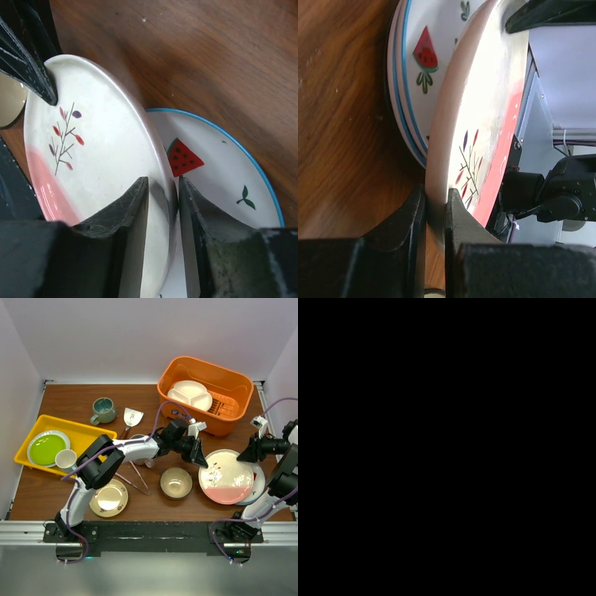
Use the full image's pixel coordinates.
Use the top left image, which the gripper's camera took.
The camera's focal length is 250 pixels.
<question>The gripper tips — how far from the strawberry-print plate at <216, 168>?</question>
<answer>About 5.9 centimetres.</answer>
